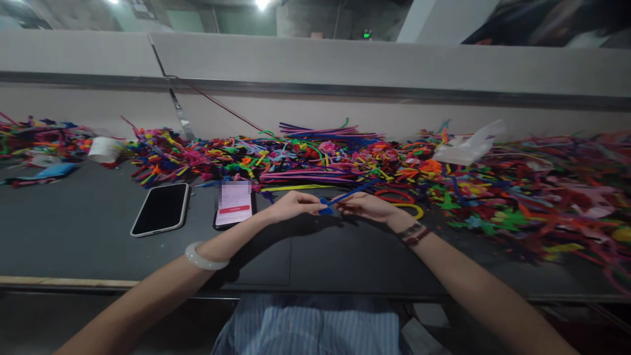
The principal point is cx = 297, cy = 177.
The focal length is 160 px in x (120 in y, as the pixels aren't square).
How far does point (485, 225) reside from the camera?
1.001 ft

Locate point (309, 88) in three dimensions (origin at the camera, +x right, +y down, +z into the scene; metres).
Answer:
(0.042, -0.403, 0.532)

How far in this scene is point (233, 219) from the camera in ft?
1.03

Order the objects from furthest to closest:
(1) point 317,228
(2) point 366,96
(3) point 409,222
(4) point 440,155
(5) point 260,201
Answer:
(2) point 366,96 > (4) point 440,155 > (5) point 260,201 > (1) point 317,228 > (3) point 409,222

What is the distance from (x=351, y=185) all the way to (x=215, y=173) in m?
0.39

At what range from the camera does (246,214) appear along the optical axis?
0.33 m

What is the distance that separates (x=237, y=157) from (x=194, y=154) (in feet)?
0.36

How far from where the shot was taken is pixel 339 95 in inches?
21.33

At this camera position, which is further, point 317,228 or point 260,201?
point 260,201

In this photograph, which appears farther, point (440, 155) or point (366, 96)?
point (366, 96)

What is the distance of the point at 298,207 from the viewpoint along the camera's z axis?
276mm

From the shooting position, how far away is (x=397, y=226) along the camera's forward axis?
0.926ft

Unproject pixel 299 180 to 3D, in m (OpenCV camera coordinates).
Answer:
(0.004, 0.013, 0.436)

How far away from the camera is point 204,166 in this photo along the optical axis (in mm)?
459

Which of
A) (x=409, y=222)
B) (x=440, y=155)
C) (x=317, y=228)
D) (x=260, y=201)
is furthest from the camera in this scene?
(x=440, y=155)

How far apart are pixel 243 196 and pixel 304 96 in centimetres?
51.2

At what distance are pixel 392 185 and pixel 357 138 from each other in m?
0.28

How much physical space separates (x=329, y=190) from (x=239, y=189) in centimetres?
23.3

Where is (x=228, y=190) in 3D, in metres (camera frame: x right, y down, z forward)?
(-0.173, 0.044, 0.390)

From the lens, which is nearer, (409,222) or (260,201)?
(409,222)

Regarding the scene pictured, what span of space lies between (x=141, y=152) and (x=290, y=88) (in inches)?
22.31

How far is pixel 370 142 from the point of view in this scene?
1.821 feet

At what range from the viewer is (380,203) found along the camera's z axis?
0.957ft
